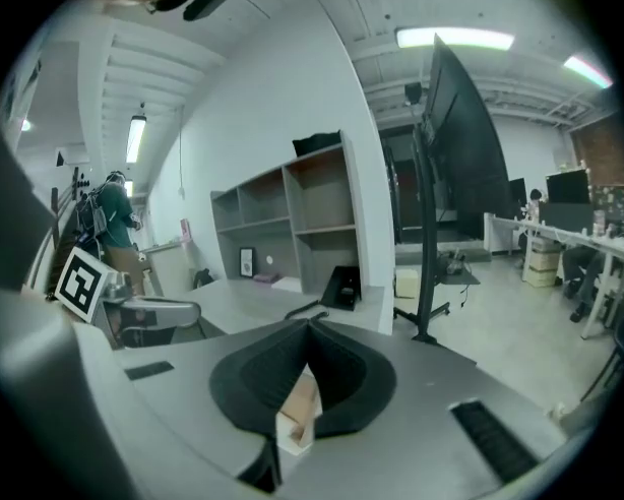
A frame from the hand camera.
**Question:** Say the depth of the point at (315, 225). Round it.
**Answer:** I'd estimate 69 centimetres.

**Question:** Let me know whether the point at (416, 247) is farther from the camera than 190 centimetres. Write 1 for yes and 0 for no.
**Answer:** 1

**Question:** From the camera, how far is the point at (240, 131)? Round it.
**Answer:** Its depth is about 75 centimetres.

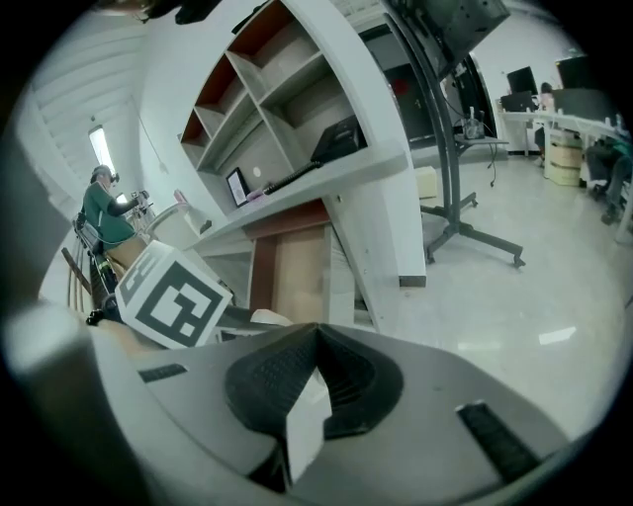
**Question:** Say the depth of the point at (277, 277). Round it.
**Answer:** I'd estimate 33 centimetres.

**Question:** Let me know whether the point at (343, 146) is farther from the camera than 12 centimetres. Write 1 for yes and 0 for no.
**Answer:** 1

**Question:** From the camera, how far is the point at (279, 237)? Round it.
**Answer:** Its depth is about 35 centimetres.

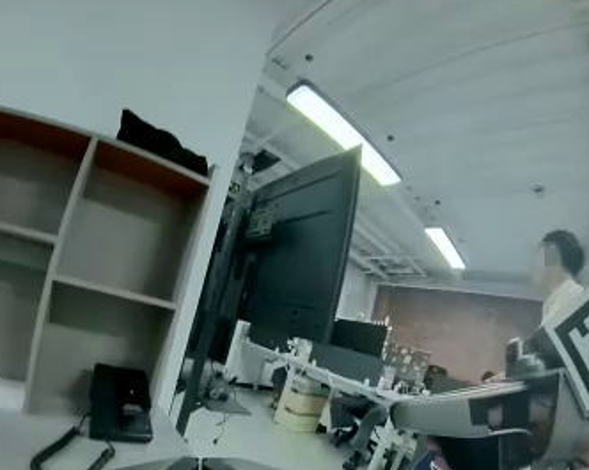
**Question:** Say the depth of the point at (371, 382). Round it.
**Answer:** I'd estimate 206 centimetres.

**Question:** Let me know whether the point at (316, 110) is farther from the camera than 280 centimetres. Write 1 for yes and 0 for no.
**Answer:** 0

**Question:** From the camera, how far is the point at (206, 100)? Round it.
**Answer:** Its depth is about 74 centimetres.

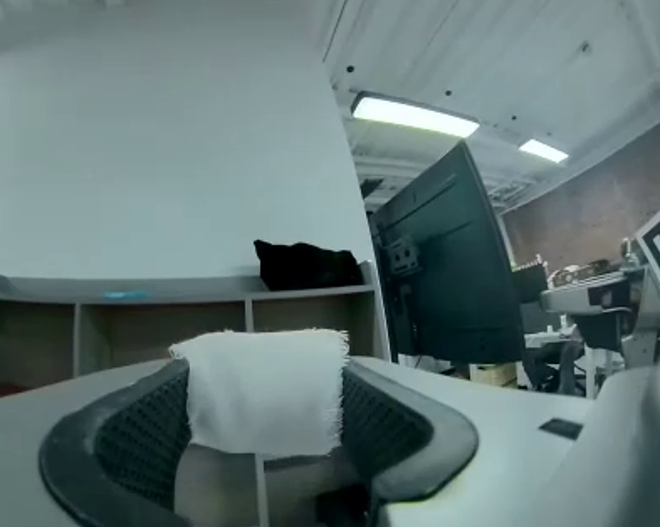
**Question:** Say the depth of the point at (39, 193). Round it.
**Answer:** I'd estimate 36 centimetres.

**Question:** Let me know whether the point at (210, 156) is farther from the camera than 100 centimetres. Write 1 for yes and 0 for no.
**Answer:** 0

**Question:** From the camera, how far is the point at (346, 227)? Round it.
**Answer:** Its depth is about 68 centimetres.

